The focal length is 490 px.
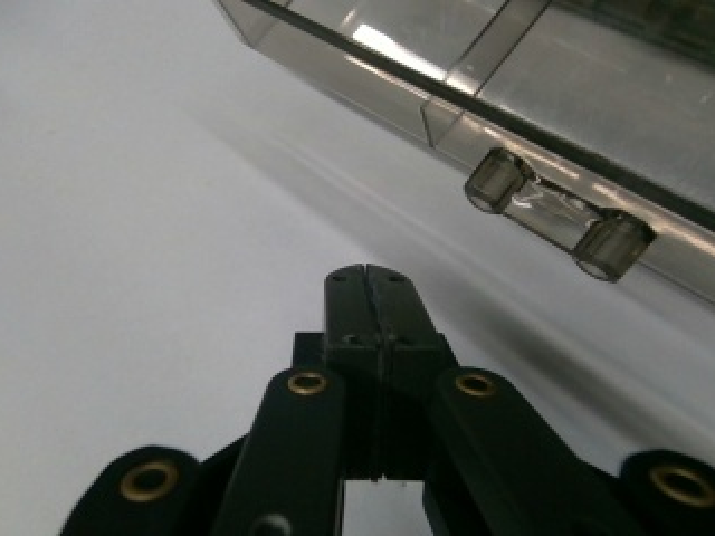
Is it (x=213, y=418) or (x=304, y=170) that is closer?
(x=213, y=418)

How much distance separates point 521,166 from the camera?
0.101 m

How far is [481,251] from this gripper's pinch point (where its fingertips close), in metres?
0.050

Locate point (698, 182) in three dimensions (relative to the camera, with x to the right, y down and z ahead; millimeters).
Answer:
(91, -23, 138)

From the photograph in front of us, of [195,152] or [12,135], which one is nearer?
[195,152]

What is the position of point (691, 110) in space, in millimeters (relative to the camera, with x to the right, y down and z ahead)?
(94, -45, 145)

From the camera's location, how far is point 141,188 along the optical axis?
183 mm

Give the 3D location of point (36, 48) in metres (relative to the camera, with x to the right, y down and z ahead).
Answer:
(-0.164, -0.113, 0.233)

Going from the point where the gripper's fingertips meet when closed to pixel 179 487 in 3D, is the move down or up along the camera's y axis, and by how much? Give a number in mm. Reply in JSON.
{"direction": "down", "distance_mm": 18}

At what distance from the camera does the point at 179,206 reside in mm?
176

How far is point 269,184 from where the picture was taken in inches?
6.69

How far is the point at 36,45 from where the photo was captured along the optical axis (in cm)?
23.3

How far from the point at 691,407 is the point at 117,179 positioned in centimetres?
19.9

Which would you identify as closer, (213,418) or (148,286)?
(213,418)

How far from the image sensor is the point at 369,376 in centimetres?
7.5

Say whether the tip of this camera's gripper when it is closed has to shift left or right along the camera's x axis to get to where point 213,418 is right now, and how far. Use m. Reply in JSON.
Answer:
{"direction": "left", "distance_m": 0.043}

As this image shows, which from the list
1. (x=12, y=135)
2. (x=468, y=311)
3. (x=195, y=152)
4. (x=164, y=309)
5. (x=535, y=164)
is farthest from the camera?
(x=12, y=135)

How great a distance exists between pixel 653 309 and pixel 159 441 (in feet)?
0.470

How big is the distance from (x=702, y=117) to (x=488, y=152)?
0.266 feet

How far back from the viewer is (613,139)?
0.147m

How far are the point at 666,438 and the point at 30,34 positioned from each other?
1.035ft

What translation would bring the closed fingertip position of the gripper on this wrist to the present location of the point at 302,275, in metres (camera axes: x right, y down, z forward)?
(-0.016, -0.004, 0.042)

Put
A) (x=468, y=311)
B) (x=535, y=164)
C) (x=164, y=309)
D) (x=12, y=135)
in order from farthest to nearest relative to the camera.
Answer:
1. (x=12, y=135)
2. (x=164, y=309)
3. (x=468, y=311)
4. (x=535, y=164)

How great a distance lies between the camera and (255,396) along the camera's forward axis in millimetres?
143

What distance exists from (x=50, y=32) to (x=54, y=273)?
5.57 inches

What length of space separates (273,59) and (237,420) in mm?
138

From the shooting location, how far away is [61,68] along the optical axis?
22.2cm
